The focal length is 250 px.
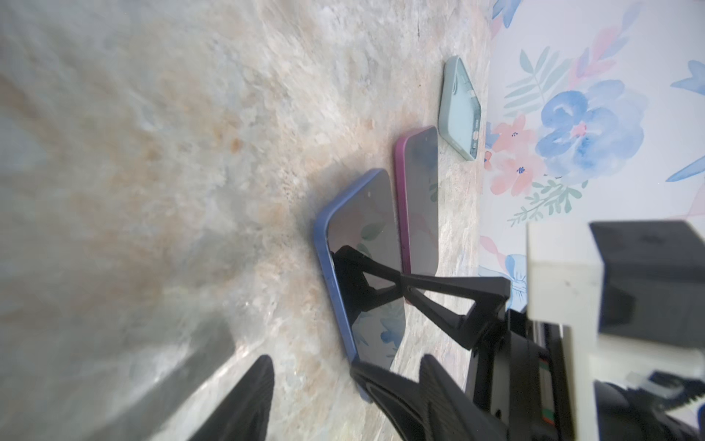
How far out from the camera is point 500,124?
49.5 centimetres

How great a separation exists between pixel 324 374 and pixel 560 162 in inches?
21.54

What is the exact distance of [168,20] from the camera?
0.073 metres

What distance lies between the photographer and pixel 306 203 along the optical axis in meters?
0.123

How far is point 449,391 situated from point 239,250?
8.5cm

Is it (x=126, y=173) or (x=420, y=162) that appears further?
(x=420, y=162)

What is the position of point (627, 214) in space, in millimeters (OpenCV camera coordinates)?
(479, -20, 420)

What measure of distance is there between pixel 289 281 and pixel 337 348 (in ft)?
0.206

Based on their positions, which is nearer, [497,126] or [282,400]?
[282,400]

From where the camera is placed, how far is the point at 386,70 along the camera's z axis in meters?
0.167

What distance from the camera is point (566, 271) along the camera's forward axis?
0.080 m

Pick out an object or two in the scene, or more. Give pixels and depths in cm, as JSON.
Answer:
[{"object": "pink phone", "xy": [418, 199], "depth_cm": 20.8}, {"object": "mint case", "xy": [458, 110], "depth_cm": 27.9}]

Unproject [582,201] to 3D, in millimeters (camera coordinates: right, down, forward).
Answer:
(432, -43, 449)

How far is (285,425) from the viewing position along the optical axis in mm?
126

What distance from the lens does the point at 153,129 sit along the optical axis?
73 mm

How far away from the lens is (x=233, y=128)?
9.1 cm

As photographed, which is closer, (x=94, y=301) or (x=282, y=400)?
(x=94, y=301)

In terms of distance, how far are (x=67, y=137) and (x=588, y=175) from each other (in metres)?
0.628
